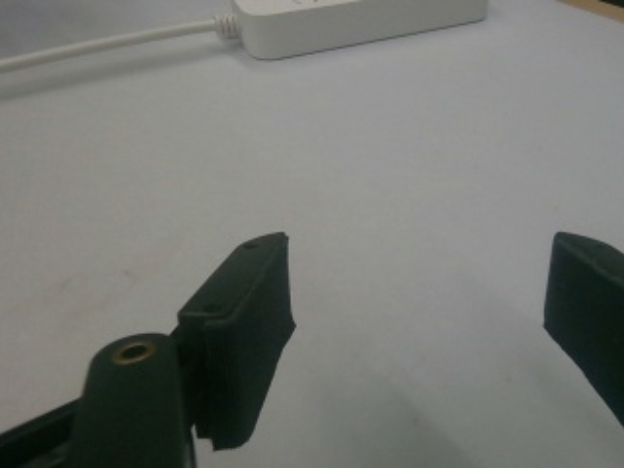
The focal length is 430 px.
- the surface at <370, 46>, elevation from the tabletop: 0.0cm
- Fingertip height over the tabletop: 5.2cm
